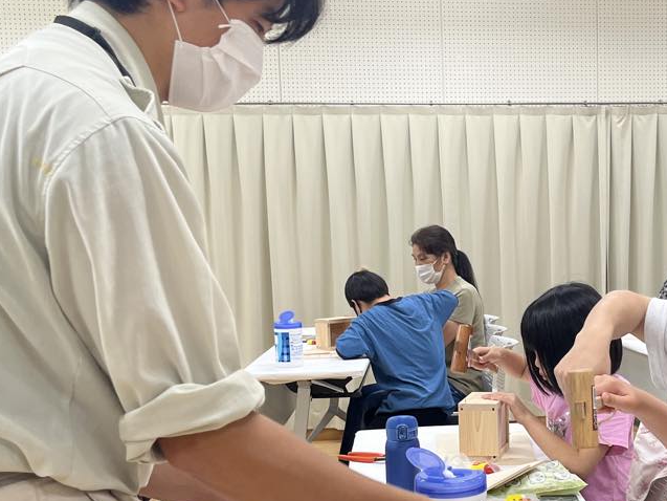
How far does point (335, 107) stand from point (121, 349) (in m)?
5.45

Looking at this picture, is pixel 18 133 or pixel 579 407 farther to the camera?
pixel 579 407

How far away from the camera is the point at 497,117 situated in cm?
616

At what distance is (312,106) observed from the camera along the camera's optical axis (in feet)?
20.3

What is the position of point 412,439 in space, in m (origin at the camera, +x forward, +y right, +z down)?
(1.86, 0.16, 0.39)

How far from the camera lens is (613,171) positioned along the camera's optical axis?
20.3ft

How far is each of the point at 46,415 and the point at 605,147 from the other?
5.74m

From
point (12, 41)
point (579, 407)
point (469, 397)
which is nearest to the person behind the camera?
point (579, 407)

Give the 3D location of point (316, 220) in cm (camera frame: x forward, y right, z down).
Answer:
(617, -10, -19)

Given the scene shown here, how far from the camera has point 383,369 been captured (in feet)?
12.8

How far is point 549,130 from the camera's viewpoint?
6.15 m

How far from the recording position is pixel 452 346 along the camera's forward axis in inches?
191

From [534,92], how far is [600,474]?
452cm

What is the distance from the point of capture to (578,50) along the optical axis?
6.23 metres

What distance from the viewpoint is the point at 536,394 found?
8.07ft

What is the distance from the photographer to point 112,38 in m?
1.08

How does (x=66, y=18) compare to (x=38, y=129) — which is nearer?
(x=38, y=129)

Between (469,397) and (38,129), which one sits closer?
(38,129)

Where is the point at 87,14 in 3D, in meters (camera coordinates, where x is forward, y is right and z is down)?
(1.09, -0.27, -0.26)

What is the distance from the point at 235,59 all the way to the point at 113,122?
0.33 meters

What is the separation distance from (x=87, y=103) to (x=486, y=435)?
1.47 metres

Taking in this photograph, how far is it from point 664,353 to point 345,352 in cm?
218

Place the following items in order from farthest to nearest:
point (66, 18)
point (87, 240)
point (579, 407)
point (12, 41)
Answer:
point (12, 41)
point (579, 407)
point (66, 18)
point (87, 240)
